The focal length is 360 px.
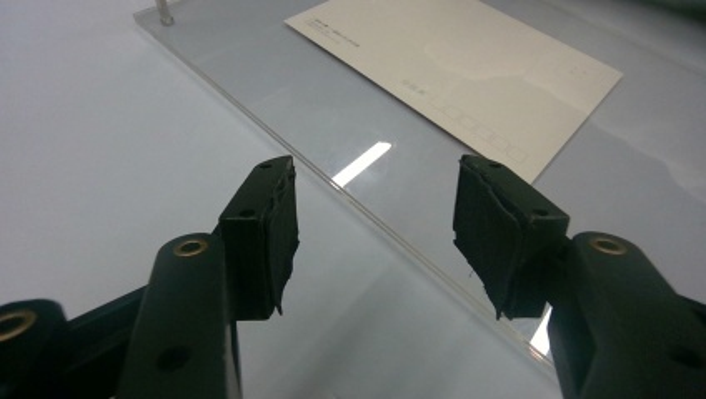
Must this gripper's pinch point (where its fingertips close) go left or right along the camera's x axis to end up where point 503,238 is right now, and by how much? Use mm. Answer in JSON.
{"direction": "right", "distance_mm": 30}

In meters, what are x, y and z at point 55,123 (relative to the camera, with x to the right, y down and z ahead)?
(-0.146, -0.037, 0.176)

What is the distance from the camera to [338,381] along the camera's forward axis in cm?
12.4

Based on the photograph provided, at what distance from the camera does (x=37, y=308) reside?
6.1cm

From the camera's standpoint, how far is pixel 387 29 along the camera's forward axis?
0.246m

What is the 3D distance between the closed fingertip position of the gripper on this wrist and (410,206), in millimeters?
63

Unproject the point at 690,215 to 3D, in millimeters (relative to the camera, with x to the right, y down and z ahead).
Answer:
(168, 8, 179)

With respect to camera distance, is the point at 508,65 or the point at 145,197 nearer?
the point at 145,197

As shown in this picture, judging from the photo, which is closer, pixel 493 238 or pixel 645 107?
pixel 493 238

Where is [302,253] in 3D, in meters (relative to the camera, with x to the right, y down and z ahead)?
(-0.021, 0.022, 0.149)

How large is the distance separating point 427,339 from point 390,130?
0.351ft

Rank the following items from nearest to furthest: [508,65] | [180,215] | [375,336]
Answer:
[375,336], [180,215], [508,65]

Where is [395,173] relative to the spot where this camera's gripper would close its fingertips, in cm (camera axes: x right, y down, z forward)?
(1.6, -0.8, 6.9)

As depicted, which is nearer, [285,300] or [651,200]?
[285,300]

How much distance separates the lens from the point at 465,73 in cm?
22.6

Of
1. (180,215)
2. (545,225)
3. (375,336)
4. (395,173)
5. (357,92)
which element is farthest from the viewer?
(357,92)

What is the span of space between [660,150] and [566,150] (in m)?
0.058

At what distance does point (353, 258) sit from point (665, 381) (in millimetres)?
111

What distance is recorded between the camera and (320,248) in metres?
0.151

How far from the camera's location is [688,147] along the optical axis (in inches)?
8.18

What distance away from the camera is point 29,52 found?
203 millimetres

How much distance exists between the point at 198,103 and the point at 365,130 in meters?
0.090

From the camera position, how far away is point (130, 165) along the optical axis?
16.6cm

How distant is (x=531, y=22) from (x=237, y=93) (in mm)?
224

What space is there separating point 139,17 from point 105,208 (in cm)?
14.7

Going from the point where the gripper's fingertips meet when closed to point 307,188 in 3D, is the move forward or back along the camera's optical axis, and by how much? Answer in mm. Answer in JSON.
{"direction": "forward", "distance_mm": 59}

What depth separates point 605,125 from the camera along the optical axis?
21.2cm
